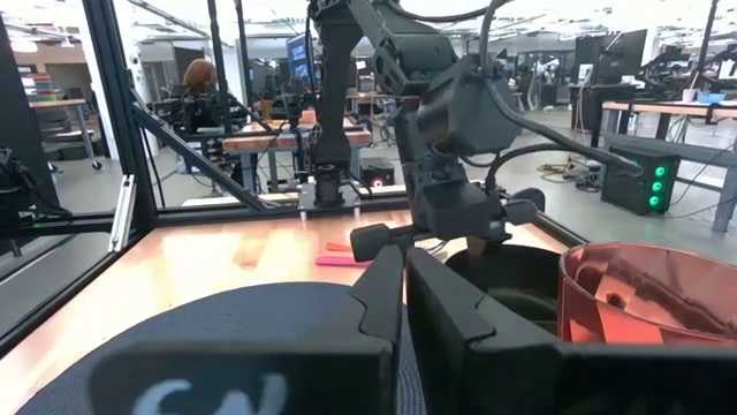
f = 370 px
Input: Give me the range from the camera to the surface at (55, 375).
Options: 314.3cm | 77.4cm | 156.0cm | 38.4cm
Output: 38.4cm
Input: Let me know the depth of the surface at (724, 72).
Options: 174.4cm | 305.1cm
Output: 305.1cm
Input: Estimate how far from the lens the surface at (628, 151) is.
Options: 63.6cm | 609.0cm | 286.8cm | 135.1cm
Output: 286.8cm
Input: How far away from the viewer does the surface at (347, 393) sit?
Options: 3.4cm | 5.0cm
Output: 3.4cm
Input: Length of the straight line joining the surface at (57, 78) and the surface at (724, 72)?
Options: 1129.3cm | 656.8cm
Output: 656.8cm
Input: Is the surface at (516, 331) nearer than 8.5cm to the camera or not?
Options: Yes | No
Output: Yes
